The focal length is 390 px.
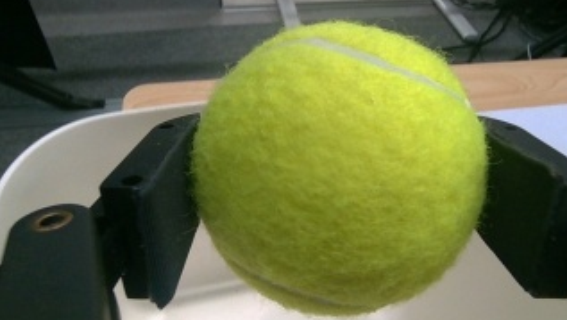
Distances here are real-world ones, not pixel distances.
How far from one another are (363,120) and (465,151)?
25mm

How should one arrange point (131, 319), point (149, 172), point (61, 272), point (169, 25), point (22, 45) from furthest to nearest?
point (169, 25)
point (22, 45)
point (131, 319)
point (149, 172)
point (61, 272)

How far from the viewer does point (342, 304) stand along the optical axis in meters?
0.086

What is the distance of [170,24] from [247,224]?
1682 millimetres

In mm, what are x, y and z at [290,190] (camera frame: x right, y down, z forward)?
(2, 6, 78)

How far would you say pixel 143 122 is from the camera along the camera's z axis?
6.19 inches

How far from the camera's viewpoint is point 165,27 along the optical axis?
62.73 inches

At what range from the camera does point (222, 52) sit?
59.94 inches

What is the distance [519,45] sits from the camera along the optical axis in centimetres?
173.5

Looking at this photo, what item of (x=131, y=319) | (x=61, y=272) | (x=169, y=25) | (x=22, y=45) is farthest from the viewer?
(x=169, y=25)

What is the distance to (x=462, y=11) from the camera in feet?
6.159

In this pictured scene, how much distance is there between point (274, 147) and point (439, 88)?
37 mm

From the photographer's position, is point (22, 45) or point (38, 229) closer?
point (38, 229)

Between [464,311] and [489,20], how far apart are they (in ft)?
6.662

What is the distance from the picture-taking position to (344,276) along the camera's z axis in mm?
79

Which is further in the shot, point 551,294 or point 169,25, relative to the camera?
point 169,25

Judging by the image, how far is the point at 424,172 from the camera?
7.6 centimetres

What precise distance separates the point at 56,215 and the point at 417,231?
0.071 meters

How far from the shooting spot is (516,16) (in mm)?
1851

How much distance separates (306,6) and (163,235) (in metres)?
1.855

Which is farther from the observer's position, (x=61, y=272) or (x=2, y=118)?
(x=2, y=118)

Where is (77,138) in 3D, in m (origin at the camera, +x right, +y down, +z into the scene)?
(-0.077, -0.008, 0.150)

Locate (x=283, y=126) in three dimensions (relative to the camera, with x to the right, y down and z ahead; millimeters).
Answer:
(0, -7, 78)
